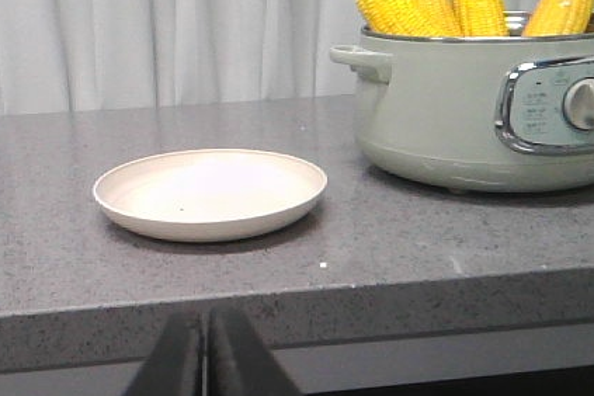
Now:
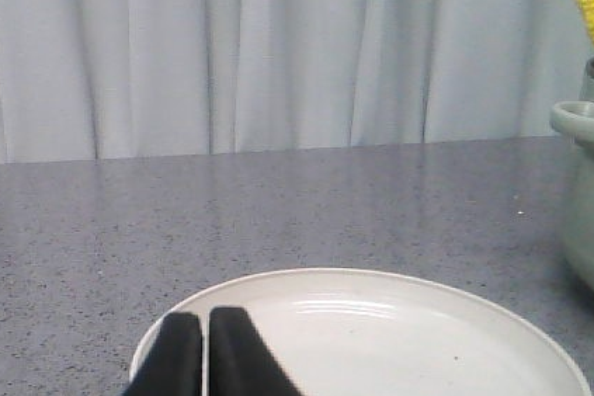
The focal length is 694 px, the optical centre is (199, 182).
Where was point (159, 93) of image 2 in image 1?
[116, 61]
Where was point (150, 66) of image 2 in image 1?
[110, 41]
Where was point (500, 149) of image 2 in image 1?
hidden
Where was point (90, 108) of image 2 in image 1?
[65, 73]
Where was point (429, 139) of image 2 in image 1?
[318, 94]
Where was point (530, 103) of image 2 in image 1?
hidden
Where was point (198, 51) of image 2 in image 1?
[145, 29]
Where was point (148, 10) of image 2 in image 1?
out of view
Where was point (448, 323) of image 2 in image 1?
[274, 173]
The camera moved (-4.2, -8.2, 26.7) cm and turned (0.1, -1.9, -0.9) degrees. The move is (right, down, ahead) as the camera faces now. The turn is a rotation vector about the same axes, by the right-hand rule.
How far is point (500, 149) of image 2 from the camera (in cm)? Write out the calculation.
In image 1: hidden, so can't triangulate
Depth ≈ 74.7 cm
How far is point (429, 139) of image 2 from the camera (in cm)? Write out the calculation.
In image 1: (318, 94)
Lens distortion: small
Without the rotation = (318, 94) rotated by (-0.1, 1.9, 0.9) degrees = (343, 97)
Shift in x = 343 - 429 = -86 px
Pixels from centre = 343 - 199 = 144 px
Depth = (focal length * move right - pixels from centre * move ahead) / shift = (694 * (-4.2) - 144 * 26.7) / (-86) = (-2914.8 - 3844.8) / (-86) = -6759.6 / (-86) = 78.6 cm
